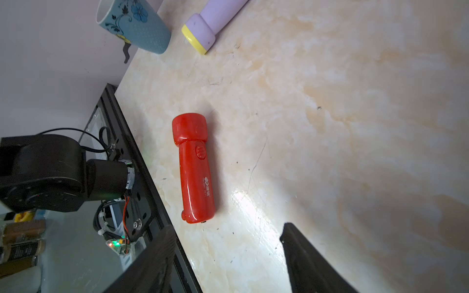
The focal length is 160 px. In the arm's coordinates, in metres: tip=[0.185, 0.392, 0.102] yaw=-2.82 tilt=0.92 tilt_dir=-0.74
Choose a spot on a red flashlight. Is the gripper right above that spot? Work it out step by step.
Red flashlight: pixel (189, 123)
Spot straight below the gripper: (277, 218)
Offset right in the image: about -0.094 m
Offset up in the image: about 0.103 m
Image right, in the arm's axes = (cos(yaw), sin(yaw)) = (cos(-2.82), sin(-2.82)) = (-0.949, -0.316)
Image up, in the arm's axes = (-sin(yaw), cos(yaw)) = (0.316, -0.949)
Move = offset right * image right + offset up * image up = -0.094 * (-0.949, -0.316) + 0.103 * (0.316, -0.949) = (0.122, -0.068) m
Goal = tip + move = (0.185, 0.392) + (0.122, -0.068) = (0.307, 0.324) m
Distance to move = sqrt(0.122^2 + (-0.068)^2) = 0.140 m
Lined up (within 0.02 m)? 0.140 >= 0.02, so no
